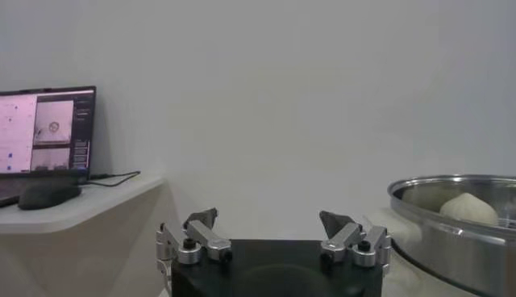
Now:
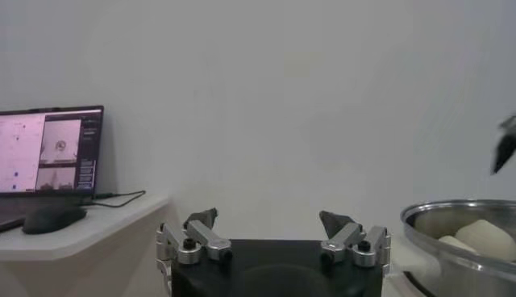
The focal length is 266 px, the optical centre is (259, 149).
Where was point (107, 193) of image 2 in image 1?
[102, 173]
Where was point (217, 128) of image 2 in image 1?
[210, 108]
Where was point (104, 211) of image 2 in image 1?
[99, 189]
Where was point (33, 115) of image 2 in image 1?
[24, 96]
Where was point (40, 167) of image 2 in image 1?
[34, 148]
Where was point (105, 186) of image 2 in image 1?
[100, 167]
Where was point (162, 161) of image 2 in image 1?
[156, 141]
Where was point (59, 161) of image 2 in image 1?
[52, 142]
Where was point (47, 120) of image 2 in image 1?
[39, 101]
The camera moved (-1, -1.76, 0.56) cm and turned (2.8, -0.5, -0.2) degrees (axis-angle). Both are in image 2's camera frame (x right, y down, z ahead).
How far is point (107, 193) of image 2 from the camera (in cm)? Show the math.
In image 1: (102, 173)
Lens distortion: small
Without the rotation = (102, 173) rotated by (-2.8, 0.5, 0.2) degrees = (104, 185)
Shift in y = 185 - 193 = -8 px, too small to triangulate
Depth by eye ≈ 71.4 cm
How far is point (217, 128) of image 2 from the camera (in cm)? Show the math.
In image 1: (210, 108)
Lens distortion: small
Without the rotation = (210, 108) rotated by (-2.8, 0.5, 0.2) degrees = (213, 121)
Shift in y = 121 - 128 = -7 px, too small to triangulate
Depth by eye ≈ 67.1 cm
